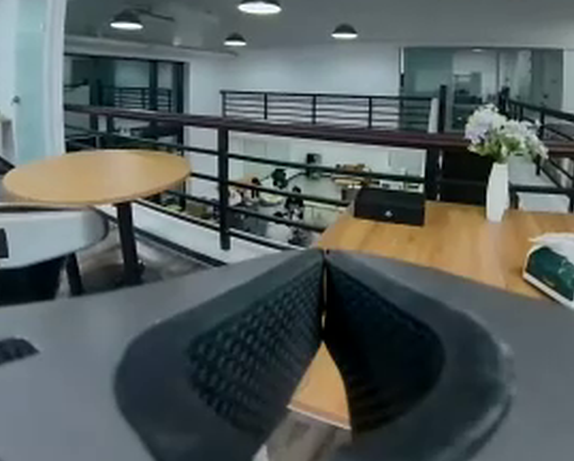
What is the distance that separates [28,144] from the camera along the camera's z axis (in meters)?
3.073

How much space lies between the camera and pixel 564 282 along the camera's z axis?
610 mm

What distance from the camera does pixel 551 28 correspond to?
4.102m

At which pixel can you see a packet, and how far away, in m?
[564, 269], 0.614 m

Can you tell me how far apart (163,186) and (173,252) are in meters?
1.065

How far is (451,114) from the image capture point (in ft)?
20.457

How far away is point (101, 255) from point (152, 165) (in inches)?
39.72

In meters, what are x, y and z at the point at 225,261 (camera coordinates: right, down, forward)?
(-0.400, 0.209, 2.224)

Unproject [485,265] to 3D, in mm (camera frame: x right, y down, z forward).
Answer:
(529, 130, 830)

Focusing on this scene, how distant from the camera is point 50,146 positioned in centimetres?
283.0

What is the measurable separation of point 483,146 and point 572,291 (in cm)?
55.3

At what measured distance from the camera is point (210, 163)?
26.936 feet

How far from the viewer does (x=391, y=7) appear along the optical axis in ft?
17.456

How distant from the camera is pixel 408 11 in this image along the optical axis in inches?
205.49

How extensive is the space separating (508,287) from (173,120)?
221.3cm
